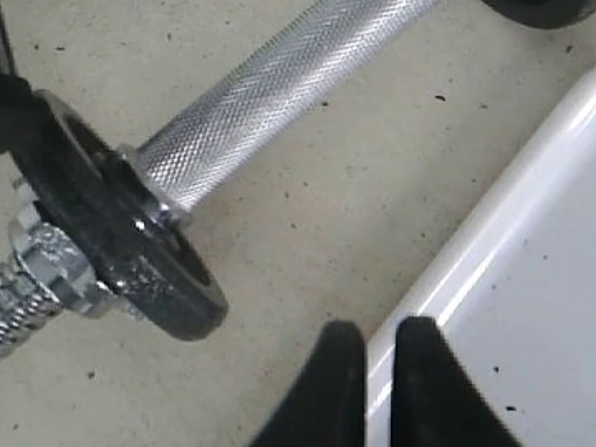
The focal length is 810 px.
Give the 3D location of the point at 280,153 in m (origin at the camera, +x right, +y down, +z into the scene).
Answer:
(-0.007, -0.027, 0.312)

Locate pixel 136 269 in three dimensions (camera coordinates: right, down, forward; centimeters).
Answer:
(-4.3, 1.2, 22.7)

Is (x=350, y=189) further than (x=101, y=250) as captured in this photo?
Yes

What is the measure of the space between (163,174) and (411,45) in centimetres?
11.7

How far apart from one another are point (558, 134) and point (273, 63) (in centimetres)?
10.5

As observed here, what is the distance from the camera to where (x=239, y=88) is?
246 millimetres

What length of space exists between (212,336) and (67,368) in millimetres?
56

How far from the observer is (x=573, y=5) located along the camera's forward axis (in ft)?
0.782

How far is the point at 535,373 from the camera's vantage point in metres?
0.275

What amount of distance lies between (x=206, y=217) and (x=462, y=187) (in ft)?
0.320

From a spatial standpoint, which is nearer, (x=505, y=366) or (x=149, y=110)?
(x=505, y=366)

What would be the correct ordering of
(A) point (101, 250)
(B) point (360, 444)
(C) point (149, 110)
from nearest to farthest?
(B) point (360, 444) → (A) point (101, 250) → (C) point (149, 110)

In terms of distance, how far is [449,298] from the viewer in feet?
0.932

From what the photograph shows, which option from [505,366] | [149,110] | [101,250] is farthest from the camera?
[149,110]

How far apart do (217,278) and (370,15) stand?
0.379 feet

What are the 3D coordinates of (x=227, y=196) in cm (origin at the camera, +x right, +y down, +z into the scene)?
(-2.7, -1.1, 31.4)

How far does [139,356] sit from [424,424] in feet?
0.778

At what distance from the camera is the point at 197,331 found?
24.2cm

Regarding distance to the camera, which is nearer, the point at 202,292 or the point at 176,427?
the point at 202,292

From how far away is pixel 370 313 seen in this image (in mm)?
293

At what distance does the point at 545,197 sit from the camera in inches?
11.11

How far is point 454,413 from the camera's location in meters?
0.089

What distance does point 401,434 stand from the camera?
0.299ft
